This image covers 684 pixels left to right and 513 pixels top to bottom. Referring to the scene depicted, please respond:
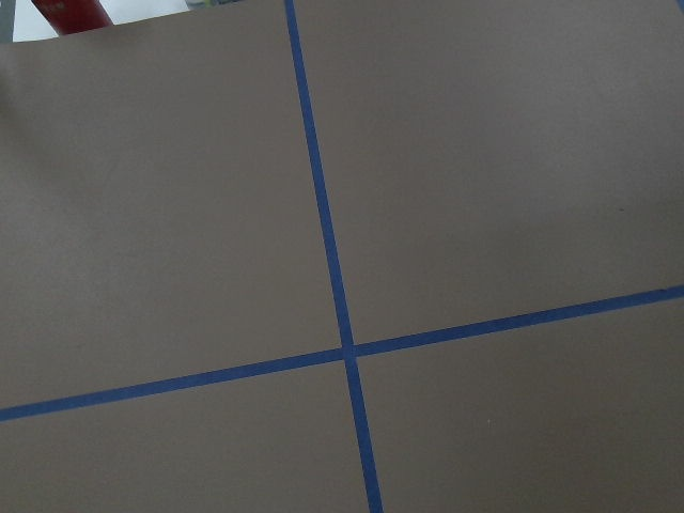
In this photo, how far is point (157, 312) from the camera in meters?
0.420

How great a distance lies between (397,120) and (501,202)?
12.3 cm

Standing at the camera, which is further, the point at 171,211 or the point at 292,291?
the point at 171,211

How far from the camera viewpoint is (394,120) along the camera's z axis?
46.7 cm

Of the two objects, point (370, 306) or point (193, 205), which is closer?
point (370, 306)

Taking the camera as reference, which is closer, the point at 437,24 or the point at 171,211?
the point at 171,211

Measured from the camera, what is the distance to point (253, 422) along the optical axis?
0.390 meters

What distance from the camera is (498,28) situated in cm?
49.4

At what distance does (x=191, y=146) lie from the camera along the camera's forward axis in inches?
18.38

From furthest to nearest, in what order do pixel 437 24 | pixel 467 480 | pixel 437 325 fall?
pixel 437 24
pixel 437 325
pixel 467 480

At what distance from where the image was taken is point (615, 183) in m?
0.438

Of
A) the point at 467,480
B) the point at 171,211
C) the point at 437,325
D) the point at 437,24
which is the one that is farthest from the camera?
the point at 437,24

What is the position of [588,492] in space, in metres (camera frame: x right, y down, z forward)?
(0.182, 0.172, 0.366)

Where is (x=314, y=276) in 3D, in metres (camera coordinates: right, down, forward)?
(-0.024, 0.014, 0.424)

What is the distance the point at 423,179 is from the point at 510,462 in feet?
0.796

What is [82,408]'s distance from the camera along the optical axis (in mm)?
399

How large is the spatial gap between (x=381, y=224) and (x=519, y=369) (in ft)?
0.538

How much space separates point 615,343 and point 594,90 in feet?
0.782

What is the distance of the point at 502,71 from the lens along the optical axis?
1.569 feet

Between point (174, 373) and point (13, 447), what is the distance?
13.7cm

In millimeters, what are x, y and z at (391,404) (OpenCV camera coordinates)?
(39, 114, 390)

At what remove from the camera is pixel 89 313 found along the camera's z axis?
422mm

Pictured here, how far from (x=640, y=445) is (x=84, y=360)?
0.443 meters
